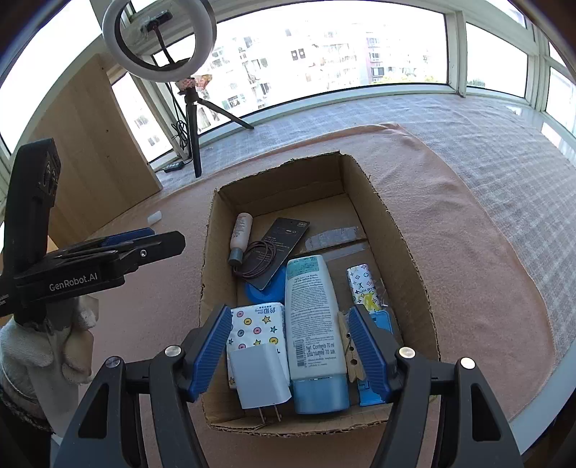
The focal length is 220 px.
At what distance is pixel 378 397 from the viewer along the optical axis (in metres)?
0.138

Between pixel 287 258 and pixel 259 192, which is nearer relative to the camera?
pixel 287 258

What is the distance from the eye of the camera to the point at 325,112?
18.35 inches

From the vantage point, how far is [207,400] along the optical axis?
5.06 inches

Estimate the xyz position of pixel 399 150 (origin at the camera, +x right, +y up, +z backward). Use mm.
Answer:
(187, 168, -315)

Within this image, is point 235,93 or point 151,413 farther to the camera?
point 235,93

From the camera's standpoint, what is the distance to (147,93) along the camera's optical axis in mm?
337

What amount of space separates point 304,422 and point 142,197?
0.557m

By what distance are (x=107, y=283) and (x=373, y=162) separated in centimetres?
35.6

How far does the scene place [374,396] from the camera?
140 millimetres

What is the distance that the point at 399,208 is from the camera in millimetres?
253

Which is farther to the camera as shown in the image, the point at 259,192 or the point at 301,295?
the point at 259,192

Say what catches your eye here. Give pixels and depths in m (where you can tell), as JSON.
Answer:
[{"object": "tissue pack", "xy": [257, 324], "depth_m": 0.179}, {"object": "small pale bottle", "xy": [240, 235], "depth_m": 0.254}, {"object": "wooden clothespin", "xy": [349, 345]}, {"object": "dark card", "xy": [284, 241], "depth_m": 0.249}, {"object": "white charger plug", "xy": [259, 374], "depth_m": 0.137}, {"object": "open cardboard box", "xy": [392, 230], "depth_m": 0.171}]

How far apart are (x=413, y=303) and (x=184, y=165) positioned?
1.830 ft

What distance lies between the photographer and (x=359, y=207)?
244mm

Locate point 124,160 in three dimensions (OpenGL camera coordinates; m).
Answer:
(-0.381, 0.206, -0.377)

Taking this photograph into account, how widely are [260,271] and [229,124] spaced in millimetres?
479

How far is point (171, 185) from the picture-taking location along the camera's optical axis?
449 millimetres
